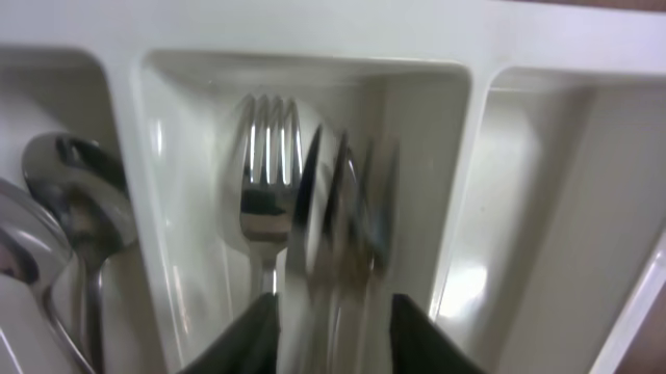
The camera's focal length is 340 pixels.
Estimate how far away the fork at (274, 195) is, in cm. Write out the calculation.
Real size ≈ 2.3 cm
Edge pixels: (241, 194), (295, 196)
Apparent size = √((295 − 241)² + (196 − 194)²) = 54 px
Depth = focal length × real size ÷ apparent size = 340 × 2.3 ÷ 54 = 14.5 cm
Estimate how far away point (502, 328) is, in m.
0.219
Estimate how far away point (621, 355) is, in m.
0.172
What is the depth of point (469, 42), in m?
0.098
